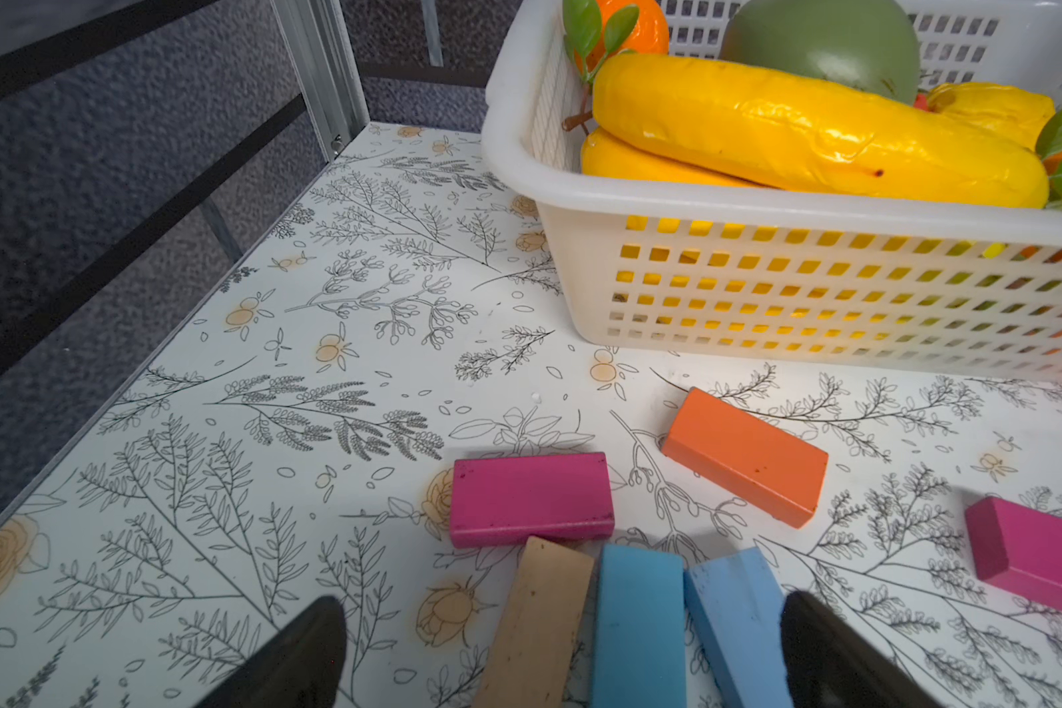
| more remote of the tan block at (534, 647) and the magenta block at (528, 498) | the magenta block |
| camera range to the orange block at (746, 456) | 17.9 centimetres |
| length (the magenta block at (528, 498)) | 6.0 centimetres |
